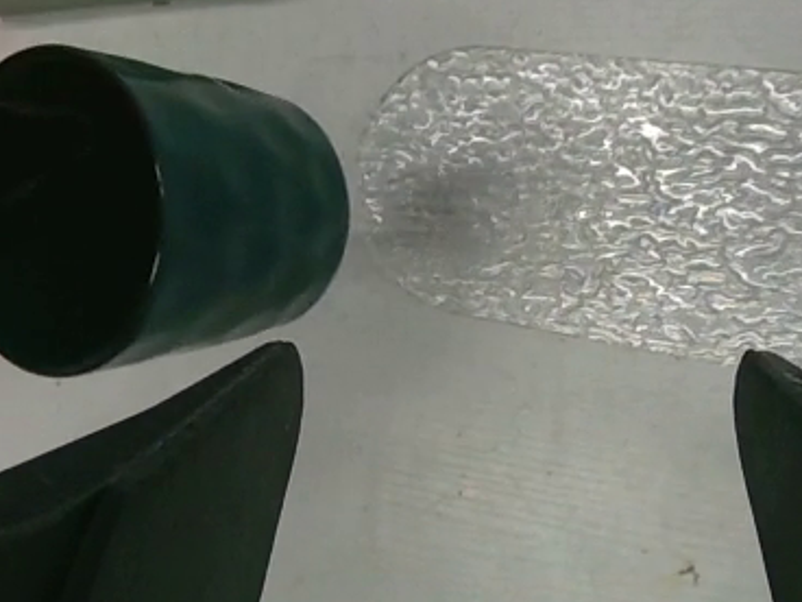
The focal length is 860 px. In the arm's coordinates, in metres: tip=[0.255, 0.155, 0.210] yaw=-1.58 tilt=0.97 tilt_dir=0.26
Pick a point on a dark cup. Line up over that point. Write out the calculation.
Dark cup: pixel (195, 232)
Spot straight below the gripper: (709, 330)
Gap right in the picture ≈ -0.101 m
Gap up in the picture ≈ 0.028 m
Picture right, in the arm's axes = (cos(yaw), sin(yaw)) = (cos(-1.58), sin(-1.58)) = (-0.009, -1.000)
Picture up, in the arm's axes = (-sin(yaw), cos(yaw)) = (1.000, -0.009)
Move = gap right × picture right + gap up × picture up = -0.101 × (-0.009, -1.000) + 0.028 × (1.000, -0.009) = (0.029, 0.101) m
Goal = tip + move = (0.255, 0.155) + (0.029, 0.101) = (0.284, 0.256) m
Distance to move = √(0.029² + 0.101²) = 0.105 m
Lined up already (within 0.02 m)? 0.105 ≥ 0.02, so no
